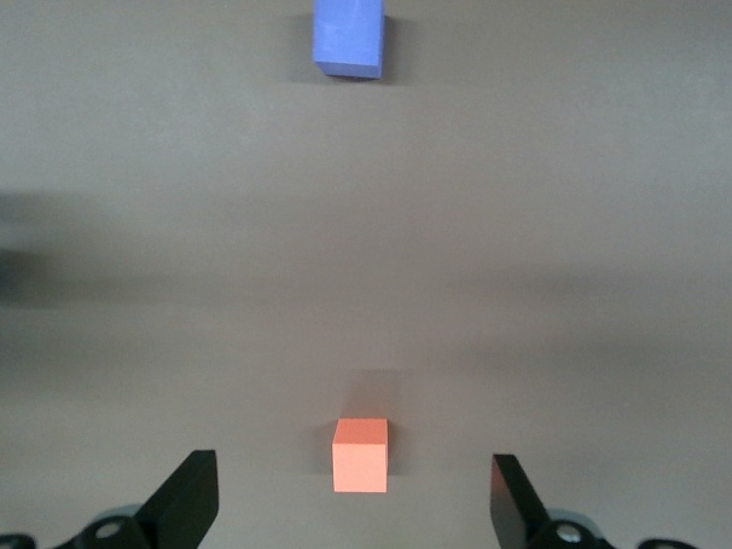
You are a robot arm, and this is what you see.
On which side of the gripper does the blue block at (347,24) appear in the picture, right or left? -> left
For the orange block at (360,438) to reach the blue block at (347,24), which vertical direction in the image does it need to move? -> up
